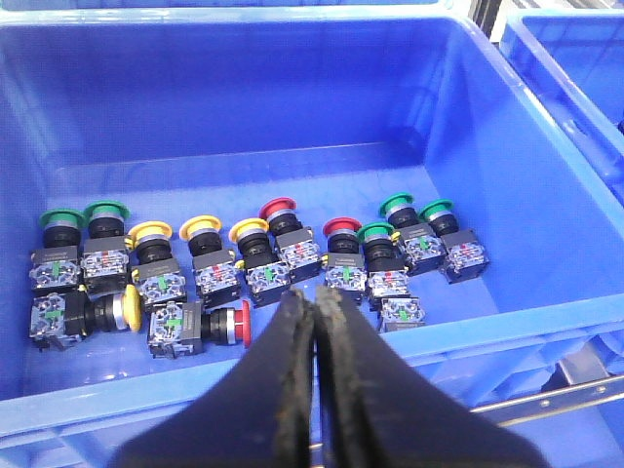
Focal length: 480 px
(1) Which lies at the greater depth: pixel column 155, row 339 or pixel column 190, row 190?
Solution: Pixel column 190, row 190.
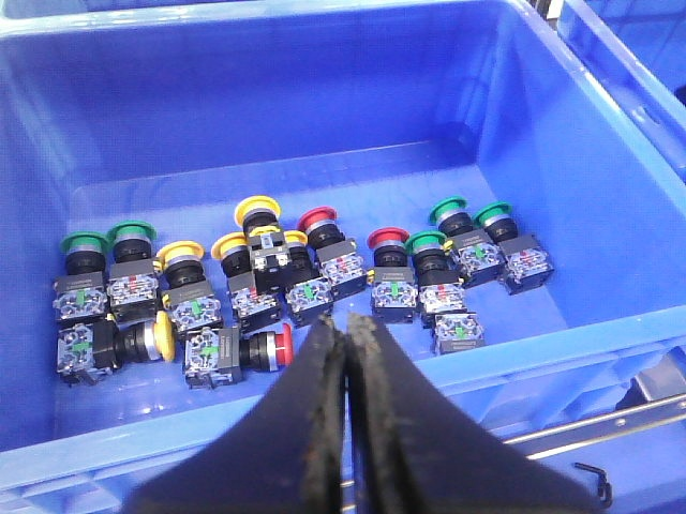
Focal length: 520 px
(2) Which lies at the greater depth: pixel column 98, row 70 or pixel column 601, row 394?
Solution: Pixel column 98, row 70.
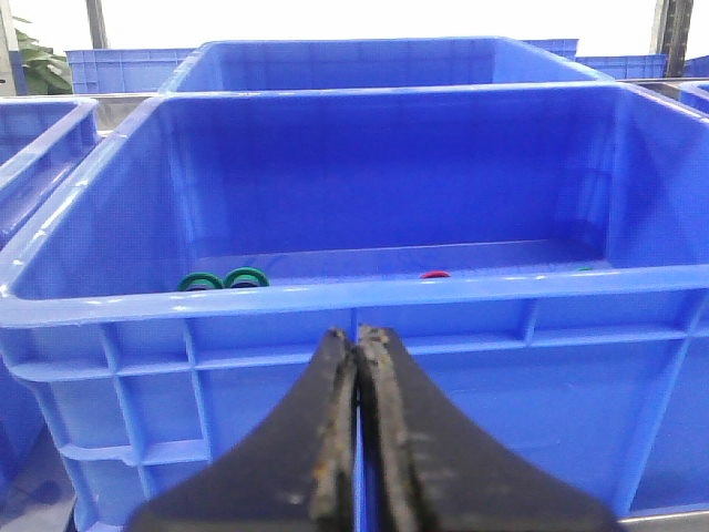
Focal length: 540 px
(3) Which lies at the greater depth: pixel column 350, row 211 or pixel column 135, row 432?
Solution: Pixel column 350, row 211.
